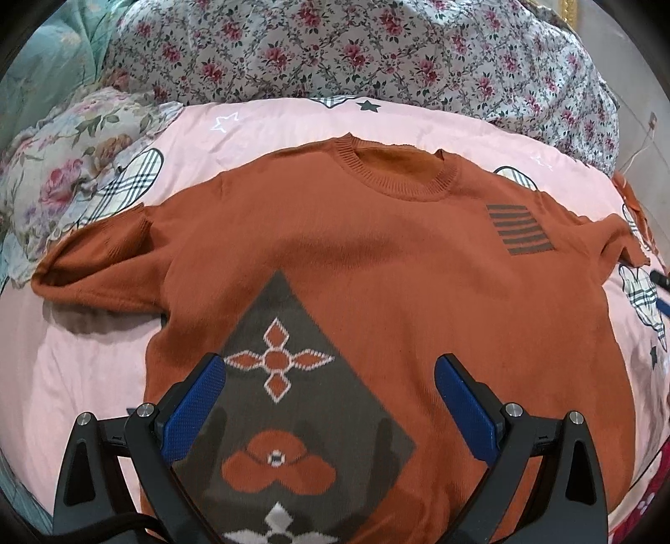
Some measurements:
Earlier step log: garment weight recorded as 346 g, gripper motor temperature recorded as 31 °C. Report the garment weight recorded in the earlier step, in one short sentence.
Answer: The recorded garment weight was 346 g.
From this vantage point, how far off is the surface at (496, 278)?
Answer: From the viewpoint of this photo, the surface at (496, 278) is 22.4 cm away.
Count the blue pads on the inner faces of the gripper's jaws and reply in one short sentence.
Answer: There are two blue pads on the gripper's jaws.
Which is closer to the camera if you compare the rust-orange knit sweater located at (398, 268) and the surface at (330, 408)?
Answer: Of the rust-orange knit sweater located at (398, 268) and the surface at (330, 408), the camera is closer to the surface at (330, 408).
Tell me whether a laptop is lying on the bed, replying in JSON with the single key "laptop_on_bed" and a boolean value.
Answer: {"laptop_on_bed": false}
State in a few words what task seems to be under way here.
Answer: Folding or handling a garment
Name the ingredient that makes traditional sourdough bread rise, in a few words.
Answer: A fermented sourdough starter
